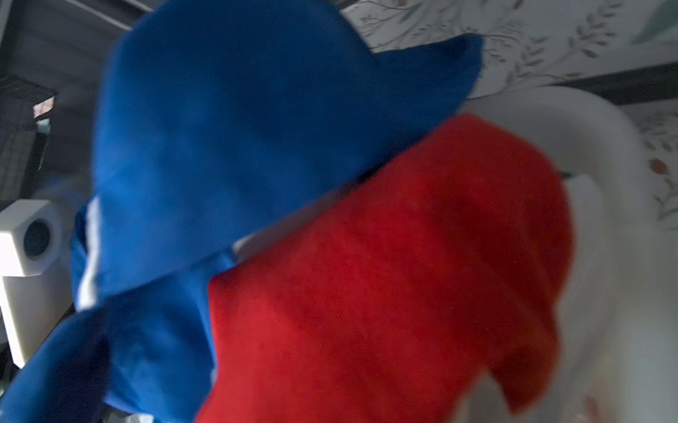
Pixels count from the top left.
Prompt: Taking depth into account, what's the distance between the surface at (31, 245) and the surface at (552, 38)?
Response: 14.6 in

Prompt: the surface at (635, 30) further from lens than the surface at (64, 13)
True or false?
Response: false

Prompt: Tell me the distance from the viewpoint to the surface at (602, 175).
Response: 5.9 in

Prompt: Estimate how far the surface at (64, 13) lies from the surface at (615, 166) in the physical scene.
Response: 32.6 in

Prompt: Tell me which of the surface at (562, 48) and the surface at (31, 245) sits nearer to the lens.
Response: the surface at (31, 245)

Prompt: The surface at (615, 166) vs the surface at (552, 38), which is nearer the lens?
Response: the surface at (615, 166)

